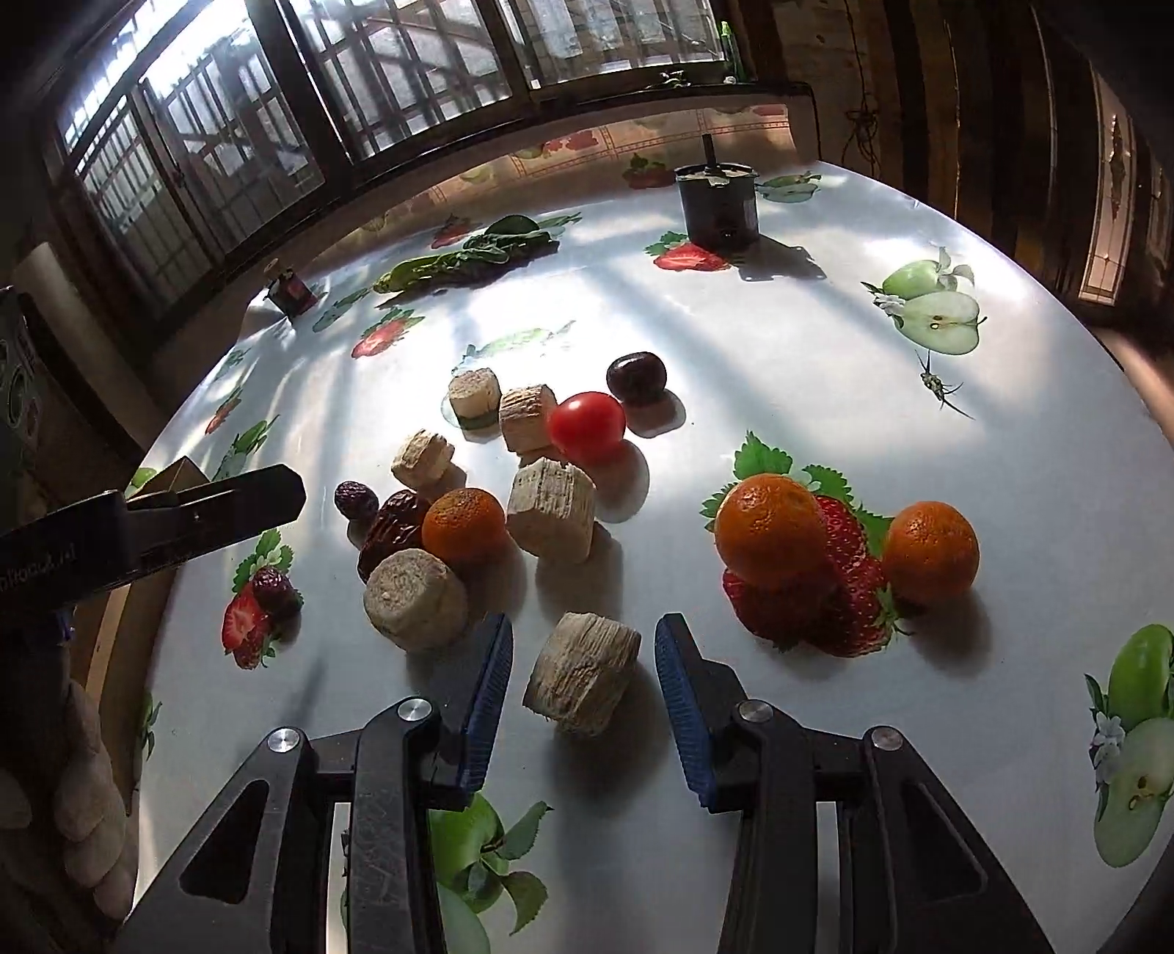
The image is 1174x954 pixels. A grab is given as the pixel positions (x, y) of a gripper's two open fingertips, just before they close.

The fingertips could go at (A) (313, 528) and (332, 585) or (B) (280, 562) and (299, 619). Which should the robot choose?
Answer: B

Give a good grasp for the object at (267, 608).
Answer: [[257, 624], [307, 569]]

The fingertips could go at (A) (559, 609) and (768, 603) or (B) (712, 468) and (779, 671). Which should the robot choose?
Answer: B

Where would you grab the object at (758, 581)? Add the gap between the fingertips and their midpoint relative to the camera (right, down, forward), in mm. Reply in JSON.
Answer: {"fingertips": [[682, 536], [855, 565]], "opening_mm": 58, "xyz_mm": [59, 14, 131]}

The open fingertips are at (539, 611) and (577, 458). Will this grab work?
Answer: Yes

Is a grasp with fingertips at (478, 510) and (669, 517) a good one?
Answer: No

